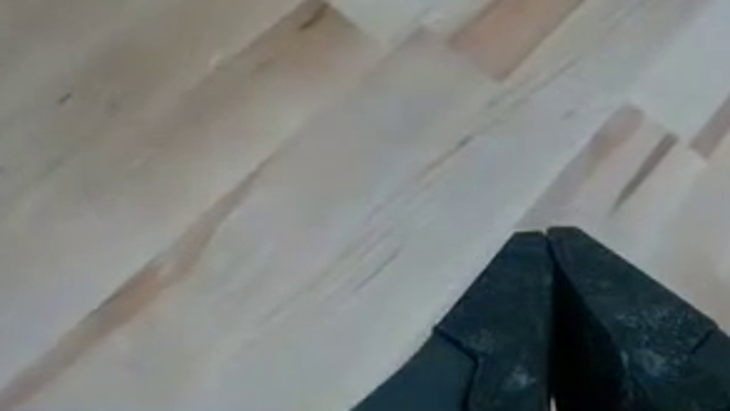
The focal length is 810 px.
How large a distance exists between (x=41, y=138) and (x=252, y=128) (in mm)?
77

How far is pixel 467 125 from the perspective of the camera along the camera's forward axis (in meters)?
0.328

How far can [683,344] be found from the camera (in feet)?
0.228

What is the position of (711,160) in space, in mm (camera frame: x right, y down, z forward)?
(147, -19, 327)

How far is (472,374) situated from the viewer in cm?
6.7

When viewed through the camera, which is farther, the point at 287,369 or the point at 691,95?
the point at 691,95

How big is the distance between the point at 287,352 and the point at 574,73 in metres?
0.167

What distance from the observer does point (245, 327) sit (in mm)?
291

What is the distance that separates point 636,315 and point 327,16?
288 millimetres

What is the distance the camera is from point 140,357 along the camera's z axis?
285 mm

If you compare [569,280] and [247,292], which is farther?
[247,292]

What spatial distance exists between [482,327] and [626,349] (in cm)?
1.3

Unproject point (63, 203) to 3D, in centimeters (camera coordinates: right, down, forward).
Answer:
(-10.7, -0.2, 30.6)

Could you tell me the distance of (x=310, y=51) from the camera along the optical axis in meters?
0.338

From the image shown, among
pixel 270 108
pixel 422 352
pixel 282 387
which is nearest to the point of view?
pixel 422 352

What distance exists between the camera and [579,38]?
0.349m

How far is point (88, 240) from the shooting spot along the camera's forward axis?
301mm

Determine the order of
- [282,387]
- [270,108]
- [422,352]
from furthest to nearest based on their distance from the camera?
[270,108] → [282,387] → [422,352]

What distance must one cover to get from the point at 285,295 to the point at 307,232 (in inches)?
0.98

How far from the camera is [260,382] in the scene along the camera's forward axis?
28.3cm

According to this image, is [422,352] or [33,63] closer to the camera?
[422,352]

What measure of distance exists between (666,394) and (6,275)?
0.274 meters

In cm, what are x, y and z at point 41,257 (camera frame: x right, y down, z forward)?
(-11.1, 1.7, 29.7)
